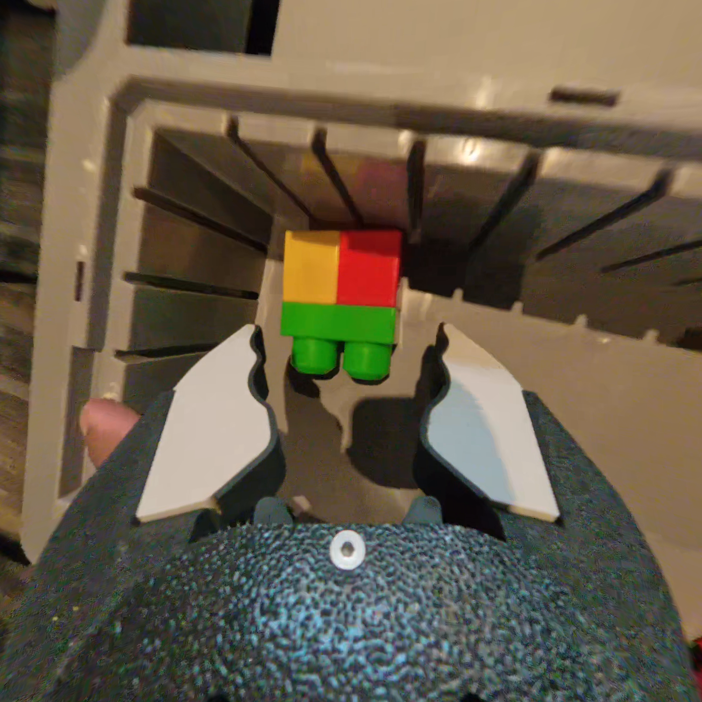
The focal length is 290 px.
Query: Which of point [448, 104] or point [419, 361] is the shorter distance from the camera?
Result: Point [448, 104].
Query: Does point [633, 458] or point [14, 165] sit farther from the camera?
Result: Point [14, 165].
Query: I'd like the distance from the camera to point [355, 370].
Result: 16.1 centimeters.
